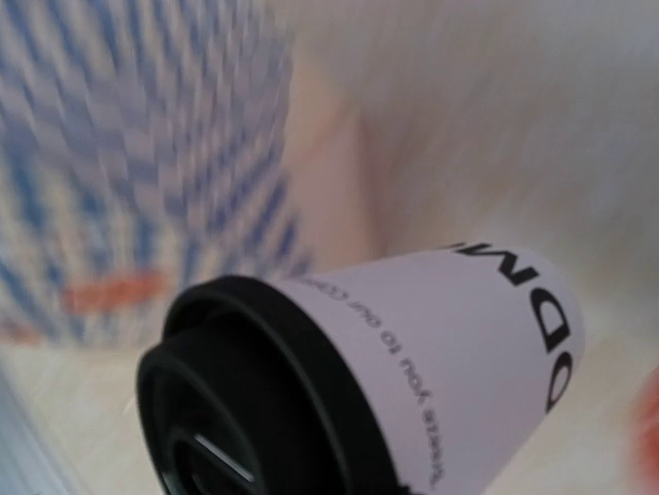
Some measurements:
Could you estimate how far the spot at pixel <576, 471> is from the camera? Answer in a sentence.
In camera coordinates, the spot at pixel <576, 471> has a depth of 274 mm.

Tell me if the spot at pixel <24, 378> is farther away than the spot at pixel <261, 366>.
Yes.

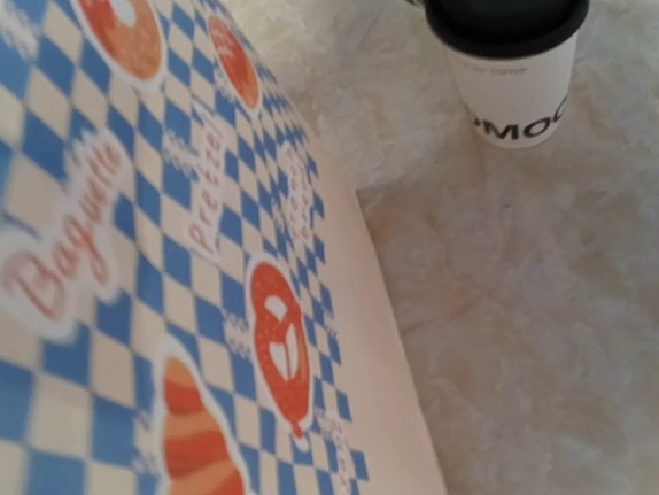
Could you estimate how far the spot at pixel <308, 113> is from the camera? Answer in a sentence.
In camera coordinates, the spot at pixel <308, 113> has a depth of 447 mm.

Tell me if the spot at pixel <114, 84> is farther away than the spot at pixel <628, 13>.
No.

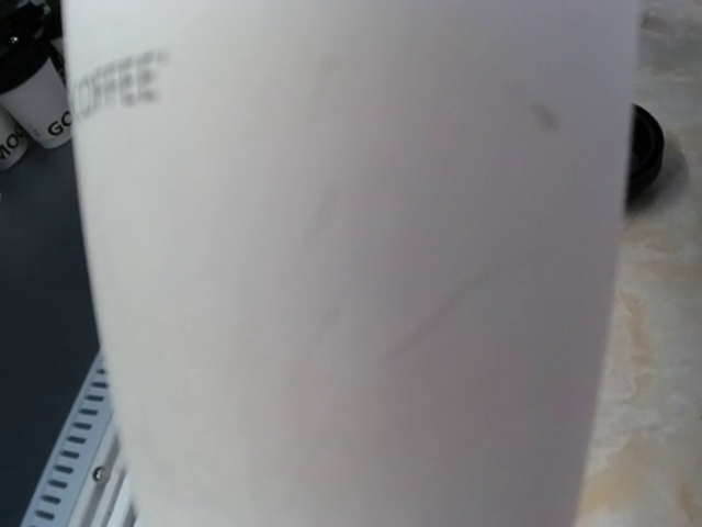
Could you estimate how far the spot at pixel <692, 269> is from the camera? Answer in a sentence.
In camera coordinates, the spot at pixel <692, 269> has a depth of 306 mm.

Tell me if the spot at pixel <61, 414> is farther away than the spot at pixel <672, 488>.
Yes.

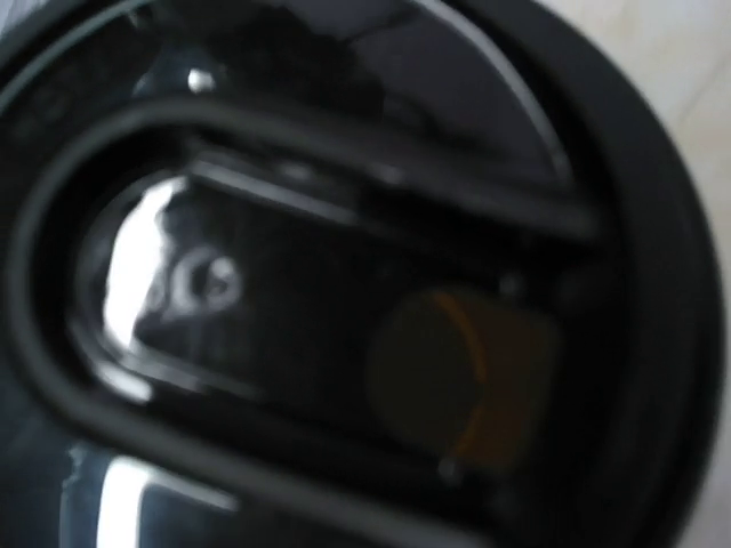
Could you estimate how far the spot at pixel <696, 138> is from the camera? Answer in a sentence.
In camera coordinates, the spot at pixel <696, 138> has a depth of 166 mm.

